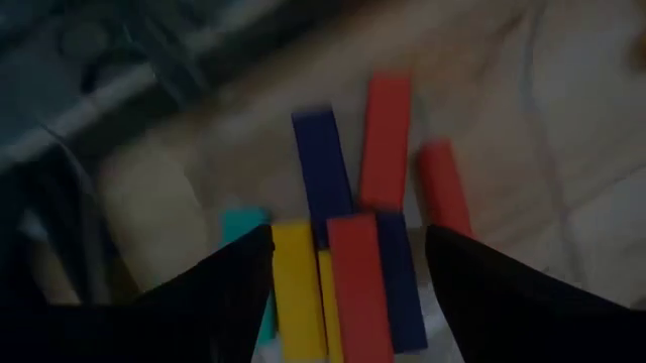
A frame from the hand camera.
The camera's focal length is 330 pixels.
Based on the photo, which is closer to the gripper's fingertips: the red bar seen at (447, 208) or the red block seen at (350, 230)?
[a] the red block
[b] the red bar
[a]
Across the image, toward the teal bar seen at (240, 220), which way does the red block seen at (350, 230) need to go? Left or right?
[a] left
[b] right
[a]
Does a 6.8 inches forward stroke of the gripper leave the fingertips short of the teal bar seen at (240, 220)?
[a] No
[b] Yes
[a]
